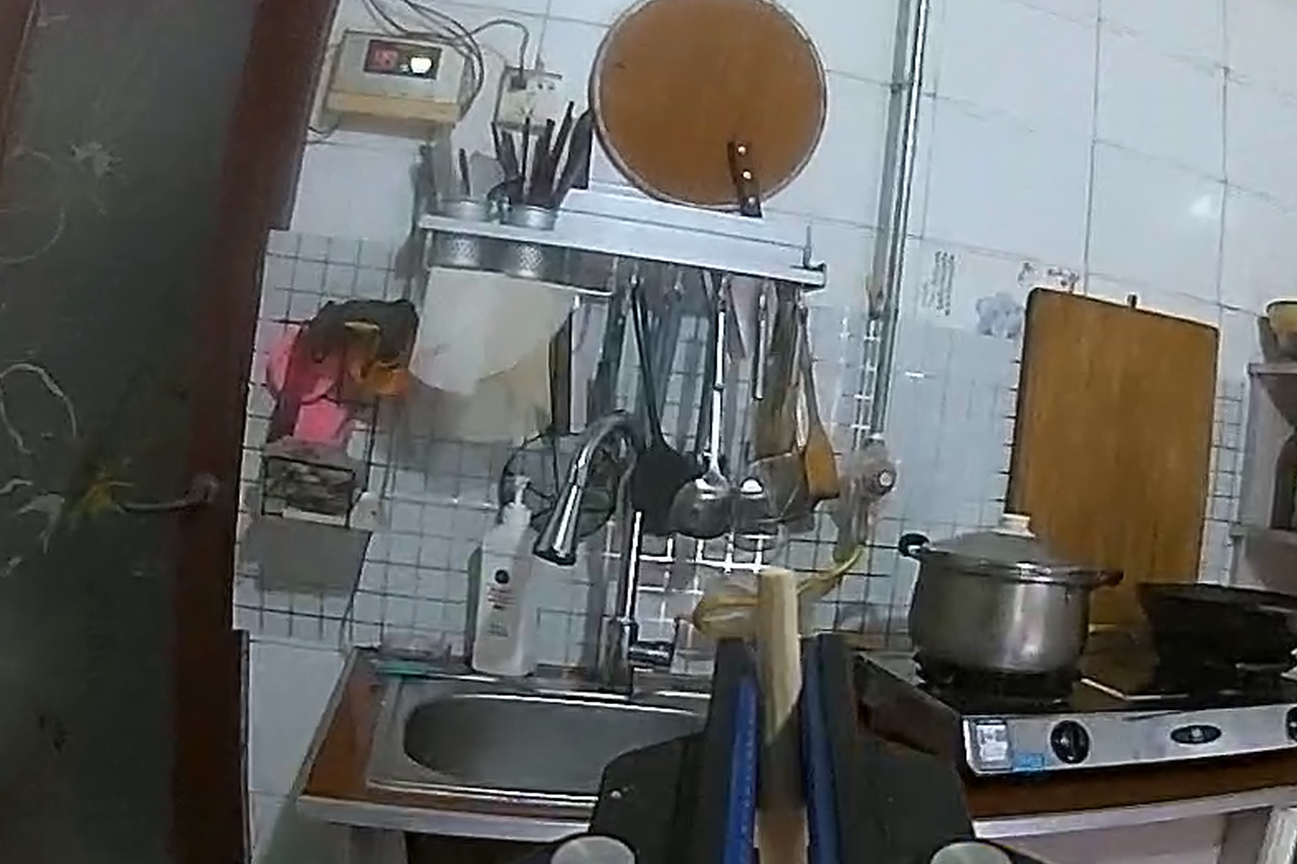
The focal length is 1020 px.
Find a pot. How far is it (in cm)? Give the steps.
Position in the image: (1011, 607)
Opposite edges: (909, 608), (1099, 587)
Span in the image = √((1099 − 909)² + (608 − 587)²) = 191 px
Actual span ≈ 25.1 cm
Depth = focal length × actual span ÷ span in the image = 1020 × 25.1 ÷ 191 = 134.0 cm
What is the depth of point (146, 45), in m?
1.294
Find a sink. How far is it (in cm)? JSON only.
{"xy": [513, 739], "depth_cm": 112.5}
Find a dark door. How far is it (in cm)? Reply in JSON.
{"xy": [91, 425], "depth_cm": 129.1}
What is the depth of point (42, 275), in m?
1.259
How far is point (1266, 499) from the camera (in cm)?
184.9
